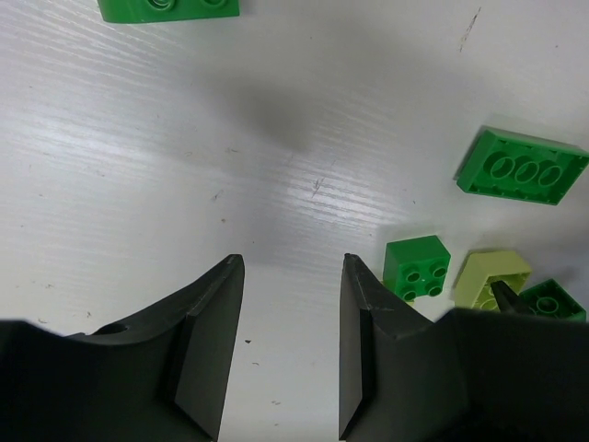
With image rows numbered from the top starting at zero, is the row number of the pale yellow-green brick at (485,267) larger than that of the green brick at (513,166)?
Yes.
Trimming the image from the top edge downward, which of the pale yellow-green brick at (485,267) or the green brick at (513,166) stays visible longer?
The pale yellow-green brick.
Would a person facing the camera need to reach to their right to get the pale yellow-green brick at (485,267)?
No.
